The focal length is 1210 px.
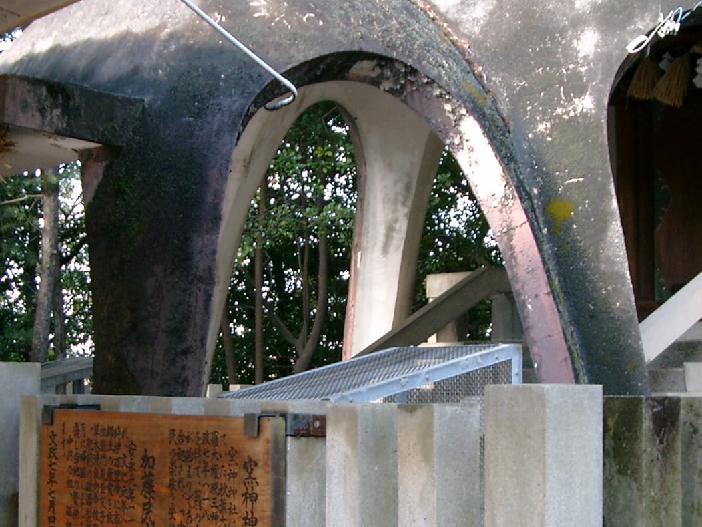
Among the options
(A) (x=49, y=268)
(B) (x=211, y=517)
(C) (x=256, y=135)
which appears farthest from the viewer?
(A) (x=49, y=268)

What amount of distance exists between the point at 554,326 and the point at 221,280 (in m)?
2.24

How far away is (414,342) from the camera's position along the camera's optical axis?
11.1 metres

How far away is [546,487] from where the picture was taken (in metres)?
3.06

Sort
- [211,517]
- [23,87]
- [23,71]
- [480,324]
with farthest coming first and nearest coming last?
[480,324], [23,71], [23,87], [211,517]

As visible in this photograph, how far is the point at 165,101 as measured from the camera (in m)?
6.07

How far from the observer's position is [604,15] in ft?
26.3

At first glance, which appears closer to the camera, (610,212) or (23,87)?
(23,87)

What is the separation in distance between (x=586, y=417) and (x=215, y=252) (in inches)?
124

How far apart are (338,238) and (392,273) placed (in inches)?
311

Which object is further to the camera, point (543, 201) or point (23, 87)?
point (543, 201)

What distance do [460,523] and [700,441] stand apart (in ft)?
2.54

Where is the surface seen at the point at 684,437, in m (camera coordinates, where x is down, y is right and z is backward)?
(0.52, 1.01, -3.62)

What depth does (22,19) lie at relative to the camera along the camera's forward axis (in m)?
5.38

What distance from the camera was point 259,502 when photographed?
12.9 ft

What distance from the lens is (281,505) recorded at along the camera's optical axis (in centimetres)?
392

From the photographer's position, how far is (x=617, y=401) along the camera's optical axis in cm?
350

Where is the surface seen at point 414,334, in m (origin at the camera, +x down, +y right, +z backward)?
(0.65, 0.57, -10.96)

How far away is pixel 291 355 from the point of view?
72.4 feet

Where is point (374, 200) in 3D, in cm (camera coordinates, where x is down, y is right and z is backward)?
(-60, 23, -1163)

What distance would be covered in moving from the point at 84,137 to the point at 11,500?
5.74 ft

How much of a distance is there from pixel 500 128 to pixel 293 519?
13.7ft

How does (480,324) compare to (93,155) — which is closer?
(93,155)
